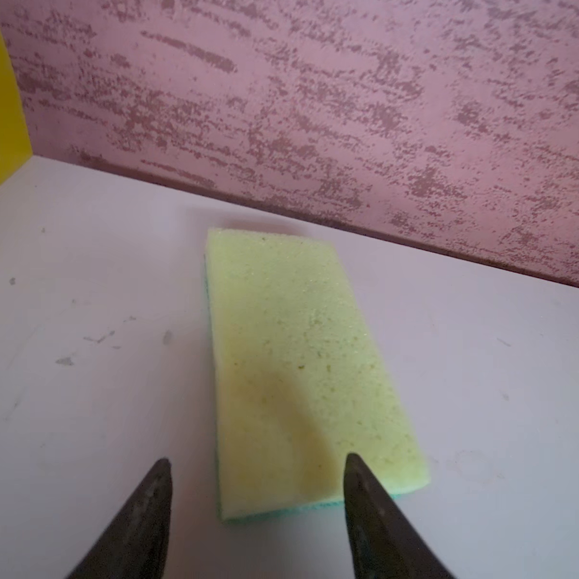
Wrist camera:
Question: Is the target, the pale yellow sponge at column 303, row 370, left or right of where the fingers are? Reply in plain English.
Answer: Right, that's it.

